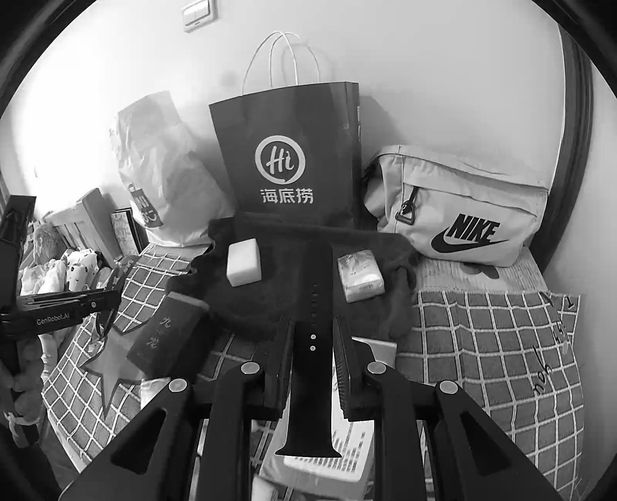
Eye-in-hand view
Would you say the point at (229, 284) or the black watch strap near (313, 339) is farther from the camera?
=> the point at (229, 284)
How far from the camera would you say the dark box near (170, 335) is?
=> 24 centimeters
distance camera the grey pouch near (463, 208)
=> 31 centimeters
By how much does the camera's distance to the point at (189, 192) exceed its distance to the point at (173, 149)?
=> 6 centimeters
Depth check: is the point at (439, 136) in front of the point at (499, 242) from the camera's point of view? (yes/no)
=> no
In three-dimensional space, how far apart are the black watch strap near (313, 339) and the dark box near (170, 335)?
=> 21 centimeters
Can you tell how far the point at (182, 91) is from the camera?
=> 38 centimeters
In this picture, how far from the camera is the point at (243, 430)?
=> 5 centimeters
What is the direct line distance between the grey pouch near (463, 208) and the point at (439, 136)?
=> 17 centimeters
